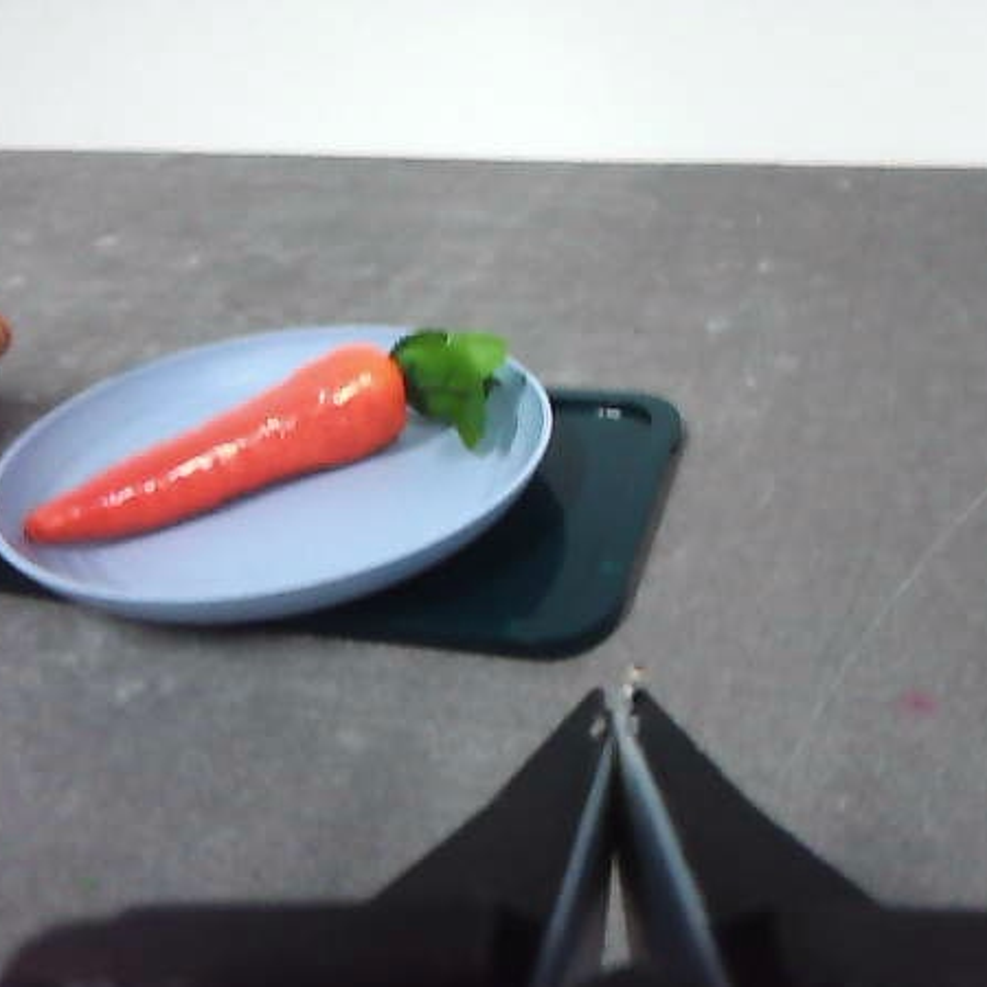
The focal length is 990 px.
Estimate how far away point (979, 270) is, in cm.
54.7
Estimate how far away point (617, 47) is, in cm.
70.2
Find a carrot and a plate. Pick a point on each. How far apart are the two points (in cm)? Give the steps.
Carrot: at (338, 411), depth ≈ 37.5 cm
Plate: at (323, 538), depth ≈ 35.6 cm
Offset across the image ≈ 4.8 cm
Depth offset = 37.5 - 35.6 = 1.9 cm
Straight-line distance = √(offset across the image² + depth offset²) = √(4.8² + 1.9²) = 5.2 cm
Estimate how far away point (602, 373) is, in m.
0.468
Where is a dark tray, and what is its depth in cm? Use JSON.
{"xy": [542, 586], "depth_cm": 33.3}
